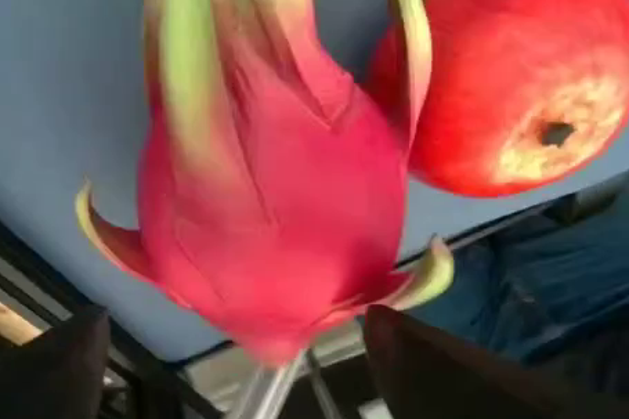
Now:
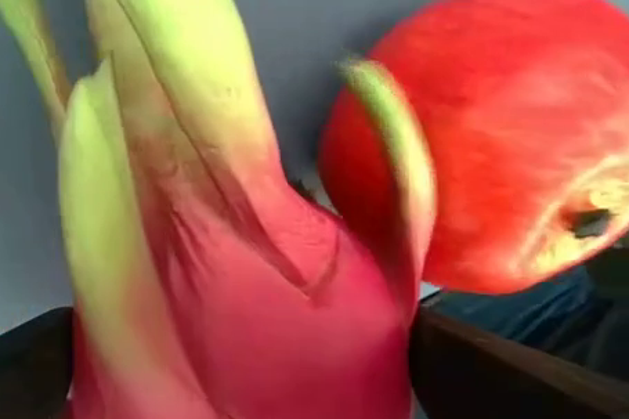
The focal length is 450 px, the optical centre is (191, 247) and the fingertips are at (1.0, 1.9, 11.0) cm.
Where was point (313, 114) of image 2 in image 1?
[359, 47]
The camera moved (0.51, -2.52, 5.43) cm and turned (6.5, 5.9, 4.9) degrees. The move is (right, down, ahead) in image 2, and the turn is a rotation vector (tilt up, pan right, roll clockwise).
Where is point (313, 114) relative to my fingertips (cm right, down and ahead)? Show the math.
In image 1: (359, 47)
Lens distortion: small, but the parallax is too slight for a reliable depth
Depth by eye ≈ 11.7 cm
Right of the camera = (x - centre x) · depth / focal length = (313 - 191) · 11.7 / 450 = 3.2 cm
Down from the camera = (y - centre y) · depth / focal length = (114 - 247) · 11.7 / 450 = -3.5 cm
Offset = (right, down, depth) - fingertips = (3.2, -3.5, 11.7) - (1.0, 1.9, 11.0) = (2.2, -5.4, 0.7) cm
Between the fingers? no
